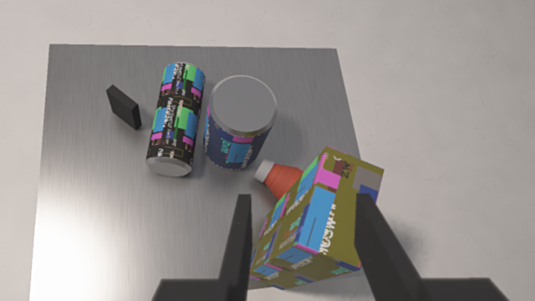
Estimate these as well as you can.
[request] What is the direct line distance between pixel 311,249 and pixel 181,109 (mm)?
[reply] 268
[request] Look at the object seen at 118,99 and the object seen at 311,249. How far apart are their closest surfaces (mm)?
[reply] 193
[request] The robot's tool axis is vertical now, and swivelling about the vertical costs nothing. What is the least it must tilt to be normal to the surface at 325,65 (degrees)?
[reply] 0
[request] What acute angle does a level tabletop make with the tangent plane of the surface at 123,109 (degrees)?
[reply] 89
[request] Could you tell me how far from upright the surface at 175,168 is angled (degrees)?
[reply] 1
